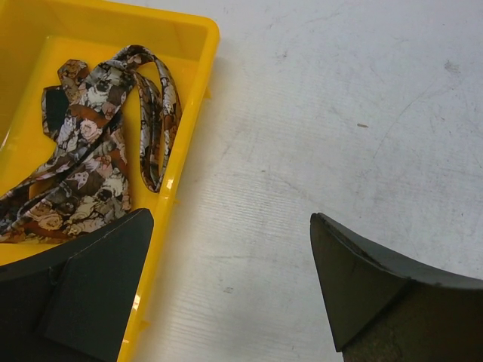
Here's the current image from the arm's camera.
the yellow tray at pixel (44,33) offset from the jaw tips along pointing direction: 28.8 centimeters
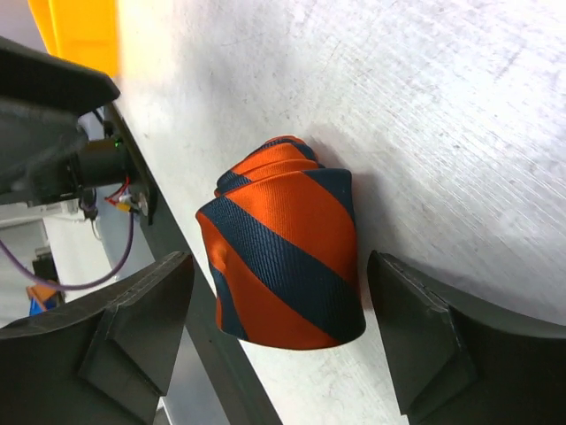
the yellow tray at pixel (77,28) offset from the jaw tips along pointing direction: 31.1 centimeters
